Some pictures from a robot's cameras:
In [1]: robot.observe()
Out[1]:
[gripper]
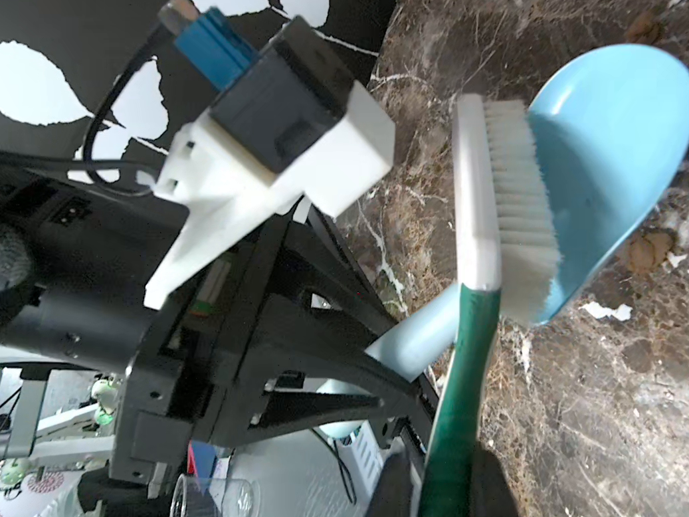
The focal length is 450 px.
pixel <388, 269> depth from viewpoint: 47.3 centimeters
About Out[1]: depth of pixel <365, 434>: 45.8 centimeters
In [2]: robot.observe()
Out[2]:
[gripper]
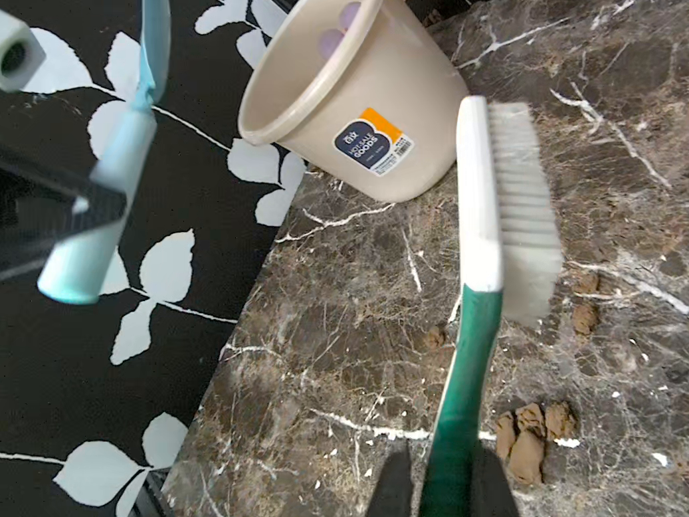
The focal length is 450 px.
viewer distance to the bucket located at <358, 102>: 38.8 centimeters
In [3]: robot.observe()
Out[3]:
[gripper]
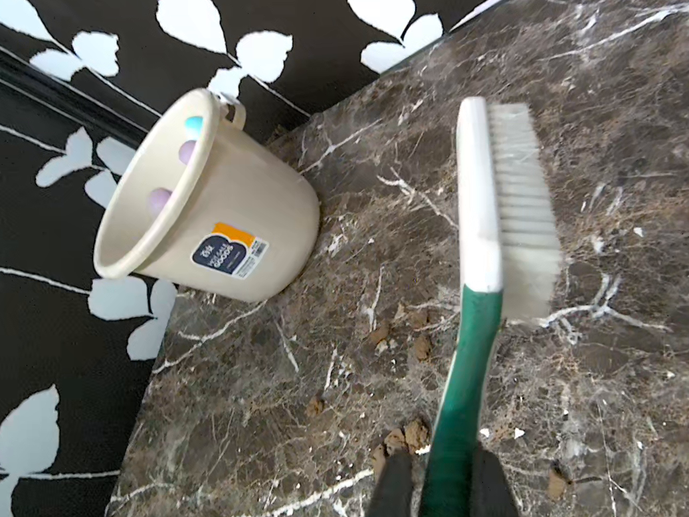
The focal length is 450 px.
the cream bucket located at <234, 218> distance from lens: 50.6 centimeters
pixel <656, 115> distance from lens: 30.8 centimeters
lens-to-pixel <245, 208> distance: 51.2 centimeters
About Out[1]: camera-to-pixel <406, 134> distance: 48.5 centimeters
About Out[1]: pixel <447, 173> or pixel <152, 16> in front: Pixel <447, 173>
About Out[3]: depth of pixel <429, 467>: 9.6 centimeters
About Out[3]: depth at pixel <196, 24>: 66.7 centimeters
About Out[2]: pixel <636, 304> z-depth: 27.3 centimeters
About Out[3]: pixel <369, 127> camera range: 60.3 centimeters
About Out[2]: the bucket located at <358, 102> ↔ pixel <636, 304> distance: 26.8 centimeters
